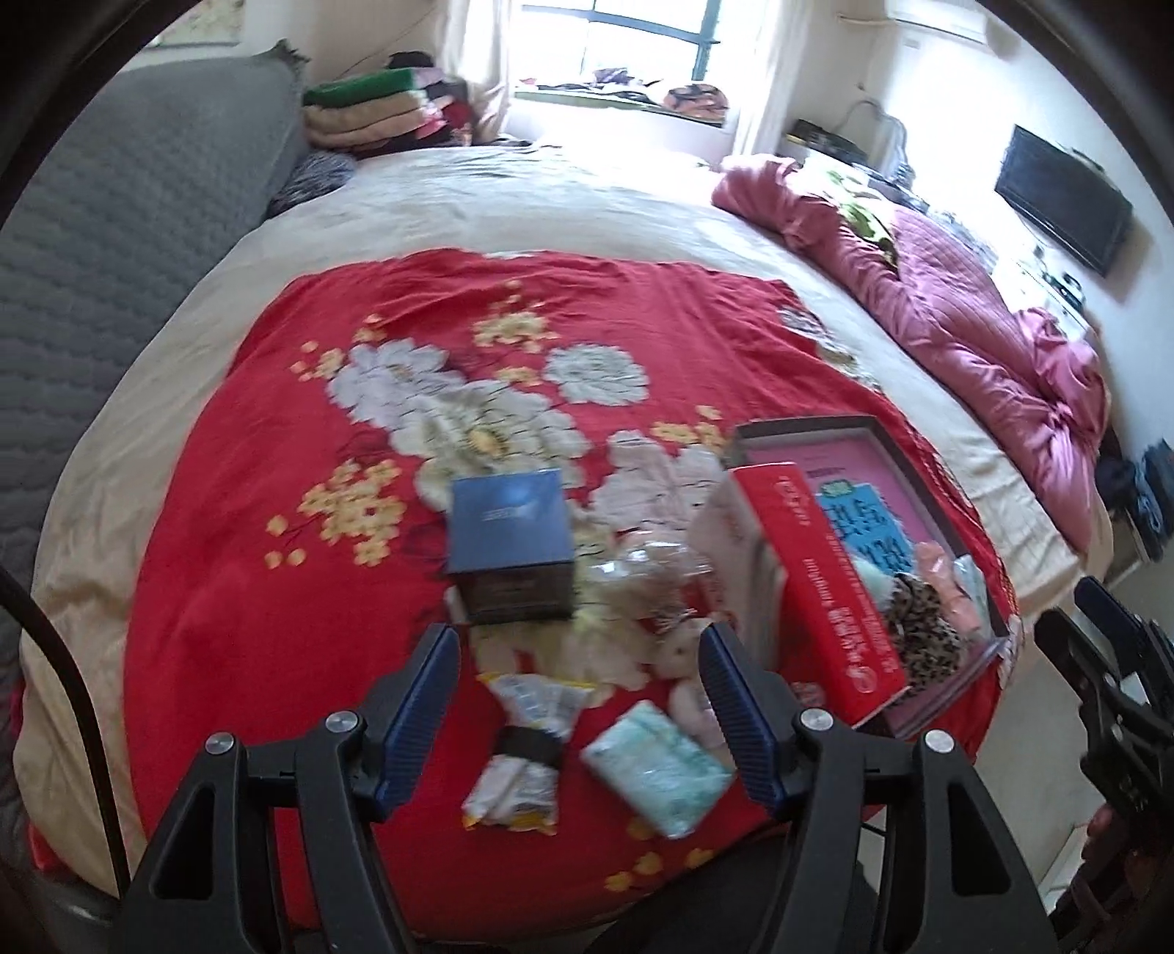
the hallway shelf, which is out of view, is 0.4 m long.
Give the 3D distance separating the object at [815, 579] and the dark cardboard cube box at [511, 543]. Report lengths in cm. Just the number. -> 18.2
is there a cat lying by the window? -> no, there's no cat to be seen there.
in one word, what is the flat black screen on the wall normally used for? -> watching
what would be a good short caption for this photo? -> gripper over a cluttered bed
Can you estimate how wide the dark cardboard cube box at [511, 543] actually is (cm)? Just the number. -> 7.5
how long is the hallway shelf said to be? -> 0.4 m
